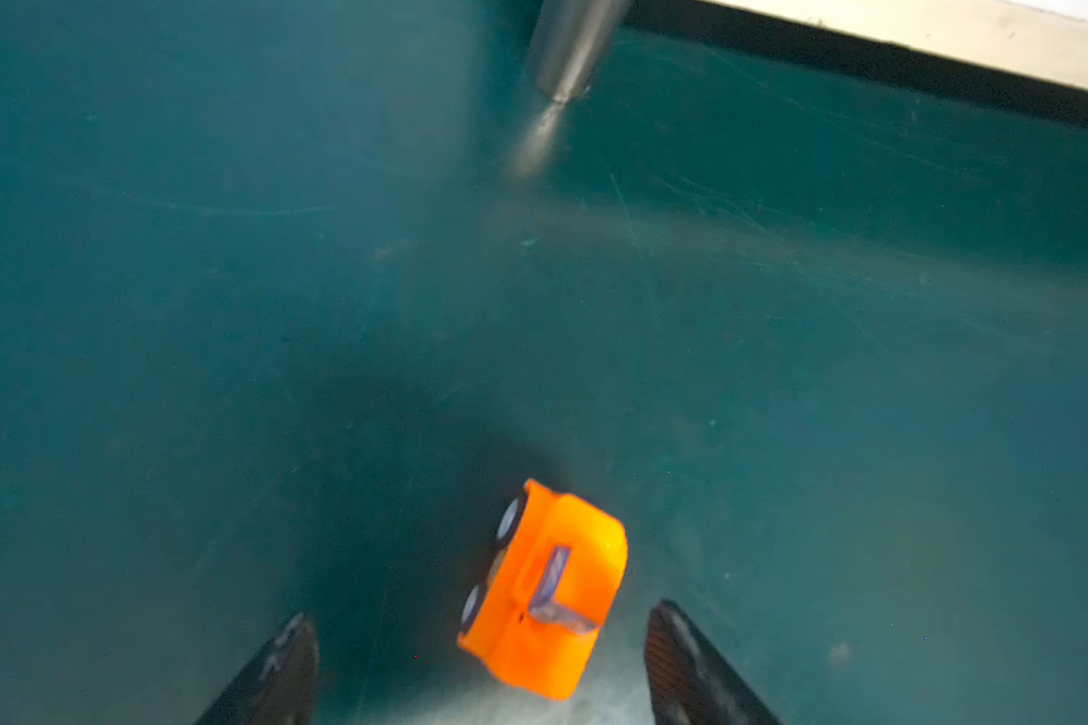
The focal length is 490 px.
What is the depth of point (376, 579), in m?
0.127
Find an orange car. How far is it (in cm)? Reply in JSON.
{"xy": [534, 611], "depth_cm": 10.8}
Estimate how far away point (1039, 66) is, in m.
0.131
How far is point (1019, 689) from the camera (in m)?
0.154
